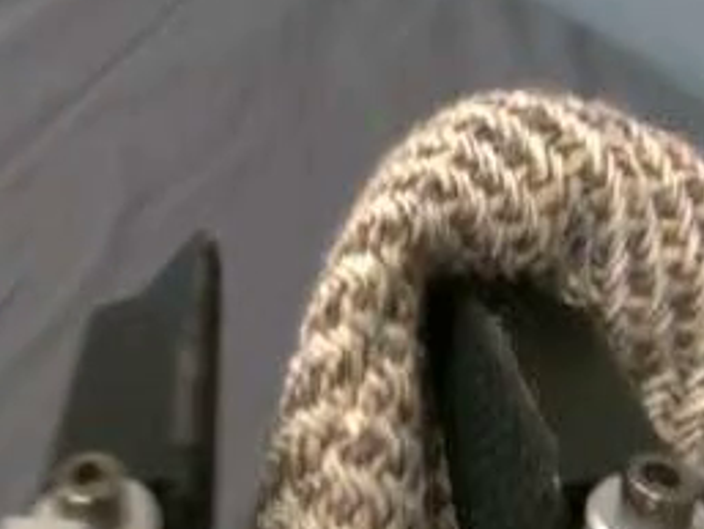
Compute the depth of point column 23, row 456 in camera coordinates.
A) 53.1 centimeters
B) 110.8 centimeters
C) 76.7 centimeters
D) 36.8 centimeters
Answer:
D
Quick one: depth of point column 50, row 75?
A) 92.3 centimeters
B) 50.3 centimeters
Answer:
B
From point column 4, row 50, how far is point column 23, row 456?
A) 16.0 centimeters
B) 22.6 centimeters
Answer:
B
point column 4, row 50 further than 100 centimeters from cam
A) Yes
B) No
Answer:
B
